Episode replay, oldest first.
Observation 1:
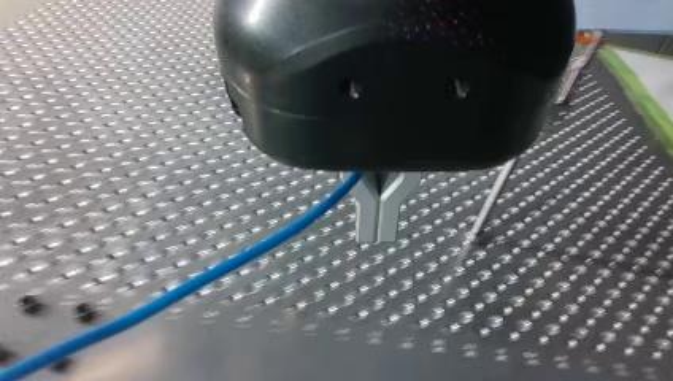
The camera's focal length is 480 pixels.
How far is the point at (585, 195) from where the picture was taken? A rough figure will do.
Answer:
45 centimetres
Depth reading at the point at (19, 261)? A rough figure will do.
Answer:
29 centimetres
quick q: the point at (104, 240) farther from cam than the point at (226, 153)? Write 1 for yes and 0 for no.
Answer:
0
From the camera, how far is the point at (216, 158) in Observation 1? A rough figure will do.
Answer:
40 centimetres
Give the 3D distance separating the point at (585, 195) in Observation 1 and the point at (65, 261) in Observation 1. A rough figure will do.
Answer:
43 centimetres
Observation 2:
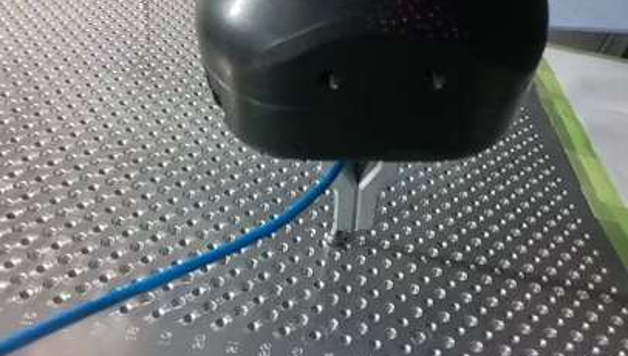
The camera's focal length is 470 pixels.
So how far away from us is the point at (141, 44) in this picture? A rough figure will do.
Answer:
55 centimetres
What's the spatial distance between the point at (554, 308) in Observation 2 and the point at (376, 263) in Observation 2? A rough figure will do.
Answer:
14 centimetres
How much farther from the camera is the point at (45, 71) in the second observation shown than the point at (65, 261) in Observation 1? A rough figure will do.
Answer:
18 centimetres
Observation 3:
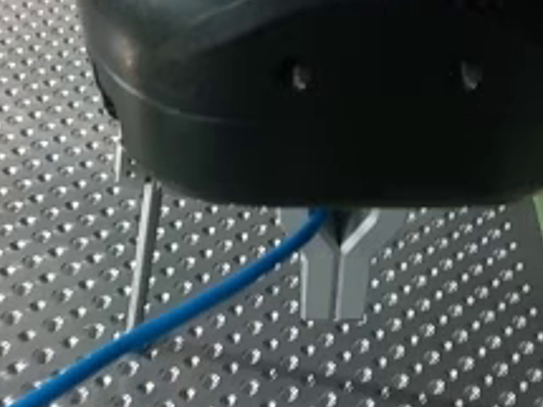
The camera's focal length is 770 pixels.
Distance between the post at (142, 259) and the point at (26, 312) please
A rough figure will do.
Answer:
8 centimetres
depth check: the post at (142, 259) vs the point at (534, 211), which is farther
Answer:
The point at (534, 211)
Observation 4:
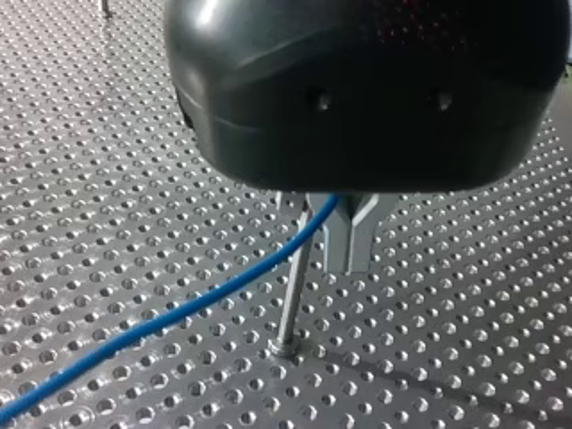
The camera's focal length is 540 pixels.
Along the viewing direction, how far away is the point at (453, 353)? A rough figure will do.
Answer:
33 centimetres
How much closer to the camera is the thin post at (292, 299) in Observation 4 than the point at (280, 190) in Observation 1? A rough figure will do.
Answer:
10 centimetres
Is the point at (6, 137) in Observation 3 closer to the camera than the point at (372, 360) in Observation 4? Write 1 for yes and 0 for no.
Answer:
0
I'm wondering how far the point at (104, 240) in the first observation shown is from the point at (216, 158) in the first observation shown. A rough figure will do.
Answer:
12 centimetres
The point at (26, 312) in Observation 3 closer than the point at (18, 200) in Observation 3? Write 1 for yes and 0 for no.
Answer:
1
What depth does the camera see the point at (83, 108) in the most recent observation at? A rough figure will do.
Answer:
48 centimetres
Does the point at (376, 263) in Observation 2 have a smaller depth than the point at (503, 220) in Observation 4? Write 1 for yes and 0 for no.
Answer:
1
